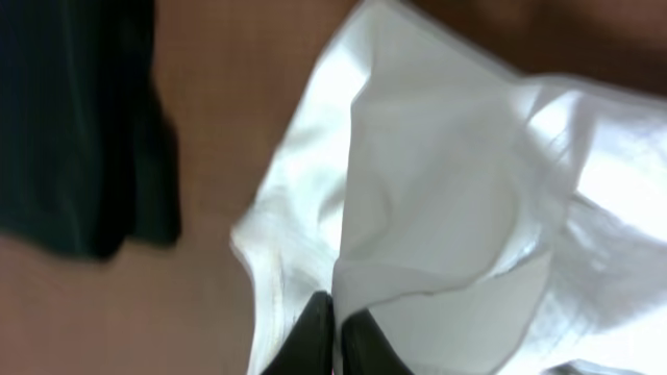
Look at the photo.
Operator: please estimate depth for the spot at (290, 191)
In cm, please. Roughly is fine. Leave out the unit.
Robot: 21
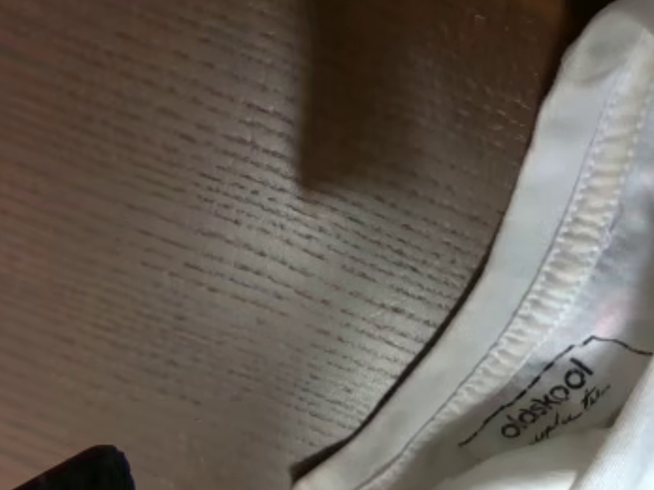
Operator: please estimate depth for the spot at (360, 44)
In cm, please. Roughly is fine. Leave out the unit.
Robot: 13
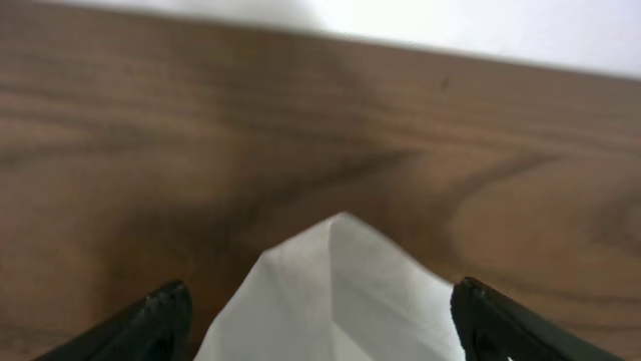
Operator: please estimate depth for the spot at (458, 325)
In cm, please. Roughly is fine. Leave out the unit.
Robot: 9
